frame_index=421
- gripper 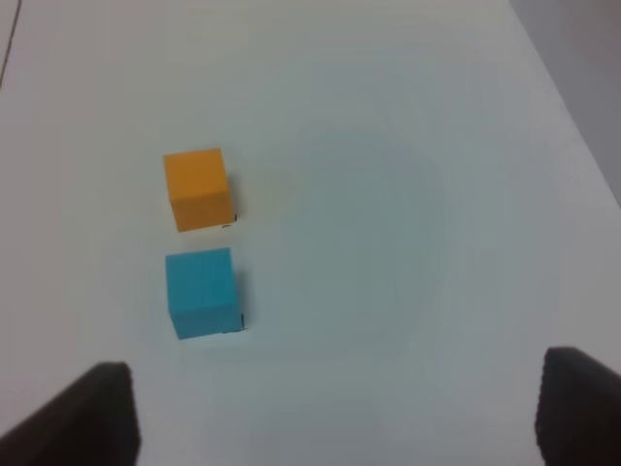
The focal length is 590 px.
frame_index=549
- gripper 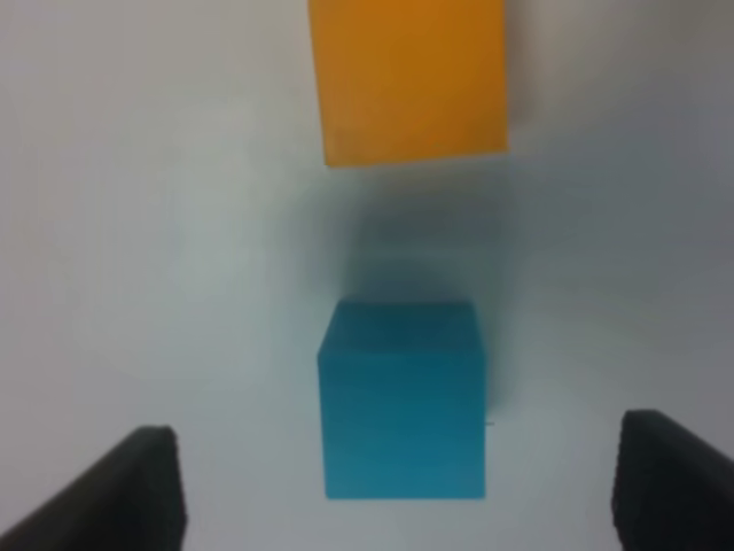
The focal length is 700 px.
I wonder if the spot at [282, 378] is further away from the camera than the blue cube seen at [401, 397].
Yes
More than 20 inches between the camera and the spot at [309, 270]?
No
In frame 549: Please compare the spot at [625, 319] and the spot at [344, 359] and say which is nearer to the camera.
The spot at [344, 359]
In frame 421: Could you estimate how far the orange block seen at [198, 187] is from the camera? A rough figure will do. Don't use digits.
Sixteen inches
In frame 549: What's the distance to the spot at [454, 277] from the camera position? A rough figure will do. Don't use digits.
Eight inches
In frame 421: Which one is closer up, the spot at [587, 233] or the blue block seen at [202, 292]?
The blue block seen at [202, 292]
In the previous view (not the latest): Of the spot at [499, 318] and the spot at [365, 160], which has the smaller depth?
The spot at [499, 318]
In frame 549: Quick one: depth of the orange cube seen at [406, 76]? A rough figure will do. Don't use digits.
Six inches
